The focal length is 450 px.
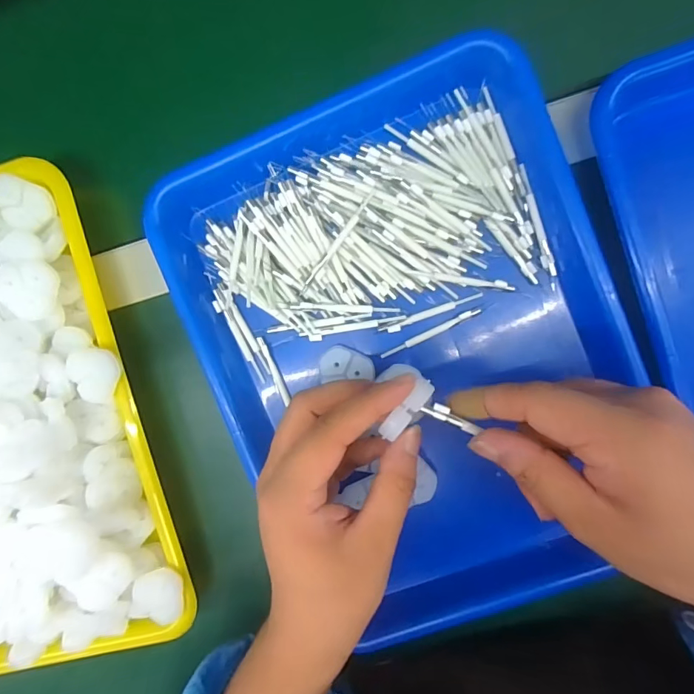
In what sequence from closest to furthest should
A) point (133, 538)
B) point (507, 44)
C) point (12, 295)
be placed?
1. point (507, 44)
2. point (12, 295)
3. point (133, 538)

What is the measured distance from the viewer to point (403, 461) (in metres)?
0.228

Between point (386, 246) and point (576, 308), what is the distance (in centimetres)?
12.6

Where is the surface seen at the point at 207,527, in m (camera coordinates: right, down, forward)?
(-0.103, 0.133, 0.331)

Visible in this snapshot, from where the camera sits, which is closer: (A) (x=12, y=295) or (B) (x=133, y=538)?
(A) (x=12, y=295)

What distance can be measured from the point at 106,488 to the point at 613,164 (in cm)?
37.0

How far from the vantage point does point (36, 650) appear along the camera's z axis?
31.1 centimetres

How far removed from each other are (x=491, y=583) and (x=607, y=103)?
30.1 cm

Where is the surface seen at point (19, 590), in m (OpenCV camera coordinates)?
(-0.213, 0.158, 0.291)

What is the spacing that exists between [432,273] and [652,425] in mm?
148

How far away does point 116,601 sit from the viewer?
0.298 m

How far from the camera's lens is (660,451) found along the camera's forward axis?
0.178m

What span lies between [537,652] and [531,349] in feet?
0.663

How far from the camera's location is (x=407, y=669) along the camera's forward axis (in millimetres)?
315

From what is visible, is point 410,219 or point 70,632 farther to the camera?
point 70,632

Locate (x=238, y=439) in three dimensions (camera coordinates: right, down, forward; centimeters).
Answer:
(-7.0, 5.9, 28.8)

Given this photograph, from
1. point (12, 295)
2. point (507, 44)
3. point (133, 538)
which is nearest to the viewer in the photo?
point (507, 44)

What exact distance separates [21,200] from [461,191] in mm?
281

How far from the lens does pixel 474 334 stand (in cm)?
29.7

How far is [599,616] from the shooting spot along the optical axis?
309 mm

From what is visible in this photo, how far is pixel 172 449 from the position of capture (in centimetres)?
31.8

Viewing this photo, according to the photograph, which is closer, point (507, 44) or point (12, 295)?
point (507, 44)

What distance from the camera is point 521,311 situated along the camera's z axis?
0.290 metres
